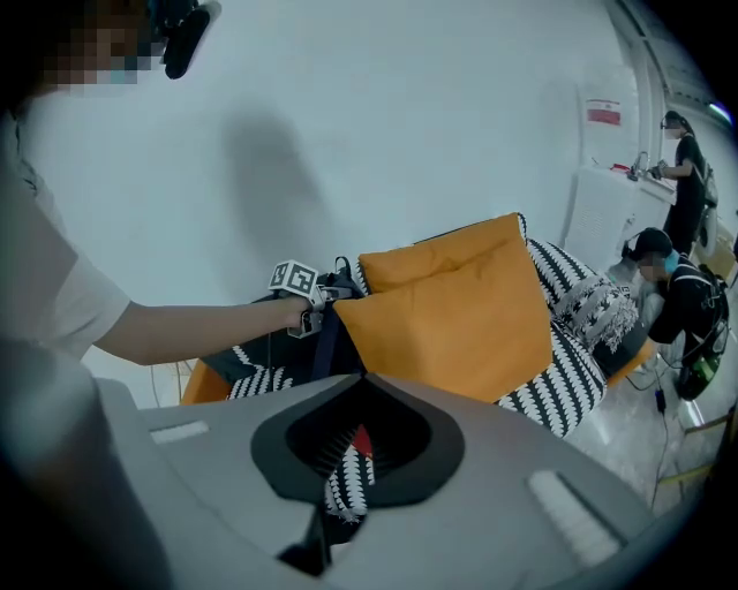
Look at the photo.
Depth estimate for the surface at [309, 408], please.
64 mm
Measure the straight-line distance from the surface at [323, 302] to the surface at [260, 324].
145 mm
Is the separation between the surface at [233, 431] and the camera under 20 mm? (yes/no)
no
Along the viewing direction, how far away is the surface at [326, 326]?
403 mm
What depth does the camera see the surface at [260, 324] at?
305 mm
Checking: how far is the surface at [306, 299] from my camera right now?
363 mm
